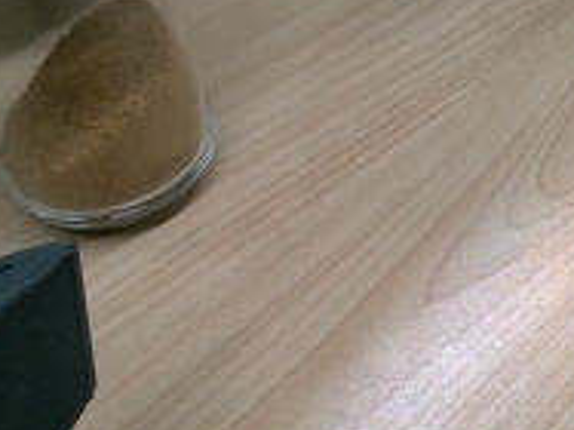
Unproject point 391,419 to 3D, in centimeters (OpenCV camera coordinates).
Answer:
(2.0, 3.8, 12.3)

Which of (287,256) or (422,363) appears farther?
(287,256)

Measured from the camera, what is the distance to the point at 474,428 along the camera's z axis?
11.9cm

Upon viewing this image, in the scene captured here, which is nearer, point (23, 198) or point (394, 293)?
point (394, 293)

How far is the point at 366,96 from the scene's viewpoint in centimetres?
20.0

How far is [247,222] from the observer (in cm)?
16.8

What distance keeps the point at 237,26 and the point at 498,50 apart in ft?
0.305

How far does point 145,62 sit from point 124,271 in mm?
49

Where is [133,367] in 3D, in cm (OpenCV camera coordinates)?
(-3.2, 3.2, 14.0)

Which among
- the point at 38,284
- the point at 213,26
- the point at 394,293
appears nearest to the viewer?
the point at 38,284

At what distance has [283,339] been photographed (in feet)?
0.458

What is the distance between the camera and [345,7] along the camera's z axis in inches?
9.57

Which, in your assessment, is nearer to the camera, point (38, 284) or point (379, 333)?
point (38, 284)

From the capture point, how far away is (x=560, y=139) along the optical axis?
17.3 cm

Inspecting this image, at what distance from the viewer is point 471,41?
0.703ft

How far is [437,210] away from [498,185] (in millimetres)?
18

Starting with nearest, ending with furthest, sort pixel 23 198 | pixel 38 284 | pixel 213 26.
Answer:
pixel 38 284, pixel 23 198, pixel 213 26

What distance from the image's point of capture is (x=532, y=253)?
0.481ft

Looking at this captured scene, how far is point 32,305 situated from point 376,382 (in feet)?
0.238

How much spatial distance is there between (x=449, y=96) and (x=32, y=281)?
145 millimetres

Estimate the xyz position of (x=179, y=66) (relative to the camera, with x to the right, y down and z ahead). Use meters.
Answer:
(-0.025, -0.035, 0.160)

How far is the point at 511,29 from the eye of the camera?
217 mm

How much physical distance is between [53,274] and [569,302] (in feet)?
0.337
